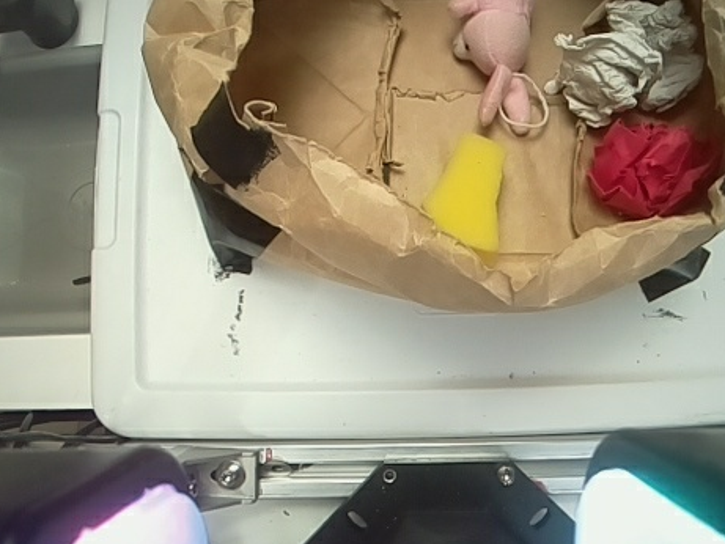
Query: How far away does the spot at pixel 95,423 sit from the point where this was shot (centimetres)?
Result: Approximately 29.2 cm.
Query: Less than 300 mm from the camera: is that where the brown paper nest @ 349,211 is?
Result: Yes.
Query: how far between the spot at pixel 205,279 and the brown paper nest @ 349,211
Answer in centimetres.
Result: Straight line: 15.1 cm.
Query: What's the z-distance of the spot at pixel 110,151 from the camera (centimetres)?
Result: The depth is 30.5 cm.
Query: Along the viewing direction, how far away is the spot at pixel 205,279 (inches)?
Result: It's roughly 11.5 in from the lens.
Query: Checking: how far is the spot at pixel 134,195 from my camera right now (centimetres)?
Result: About 30.0 cm.
